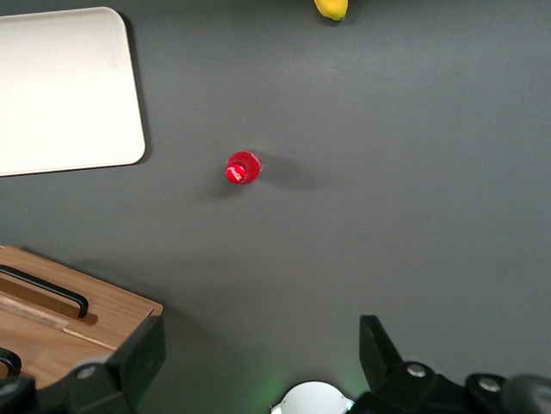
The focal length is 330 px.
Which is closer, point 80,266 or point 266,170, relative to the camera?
point 266,170

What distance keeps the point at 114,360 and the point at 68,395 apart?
0.062 feet

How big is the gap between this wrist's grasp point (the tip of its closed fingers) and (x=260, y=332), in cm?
58.5

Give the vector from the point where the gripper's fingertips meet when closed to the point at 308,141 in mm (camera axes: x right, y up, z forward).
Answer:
(64, 177, 464)

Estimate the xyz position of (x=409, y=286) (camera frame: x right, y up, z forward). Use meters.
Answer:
(0.267, -0.163, 0.680)

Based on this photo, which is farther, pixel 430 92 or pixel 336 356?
pixel 336 356

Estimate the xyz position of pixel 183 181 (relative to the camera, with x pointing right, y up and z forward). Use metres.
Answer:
(-0.183, 0.050, 0.635)

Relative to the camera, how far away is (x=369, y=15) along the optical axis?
1.884ft

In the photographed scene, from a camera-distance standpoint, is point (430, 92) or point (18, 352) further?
point (430, 92)

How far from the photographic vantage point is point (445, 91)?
1.971 ft

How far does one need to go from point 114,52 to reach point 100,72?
4.6cm

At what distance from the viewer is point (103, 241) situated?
26.06 inches

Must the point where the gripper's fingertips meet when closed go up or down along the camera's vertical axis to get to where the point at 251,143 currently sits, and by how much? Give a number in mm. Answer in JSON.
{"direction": "up", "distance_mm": 172}

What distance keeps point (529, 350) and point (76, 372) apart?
35.30 inches

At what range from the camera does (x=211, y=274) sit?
673mm

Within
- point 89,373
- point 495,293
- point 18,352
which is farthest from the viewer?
point 495,293

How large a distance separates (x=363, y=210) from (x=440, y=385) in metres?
0.567

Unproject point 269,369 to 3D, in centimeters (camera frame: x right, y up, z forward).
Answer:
(-2.1, -35.2, 71.8)

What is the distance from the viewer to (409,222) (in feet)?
2.137

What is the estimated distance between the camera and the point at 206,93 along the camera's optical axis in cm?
60.2

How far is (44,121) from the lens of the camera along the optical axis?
61.0 centimetres

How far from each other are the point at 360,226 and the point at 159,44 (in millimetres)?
499

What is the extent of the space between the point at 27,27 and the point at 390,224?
75.0cm

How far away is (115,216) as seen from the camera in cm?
65.1

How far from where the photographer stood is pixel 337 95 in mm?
602

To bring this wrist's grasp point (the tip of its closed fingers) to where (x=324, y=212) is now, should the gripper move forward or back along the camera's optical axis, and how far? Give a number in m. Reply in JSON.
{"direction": "forward", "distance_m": 0.492}

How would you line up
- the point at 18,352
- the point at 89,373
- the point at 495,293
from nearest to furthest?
the point at 89,373 < the point at 18,352 < the point at 495,293
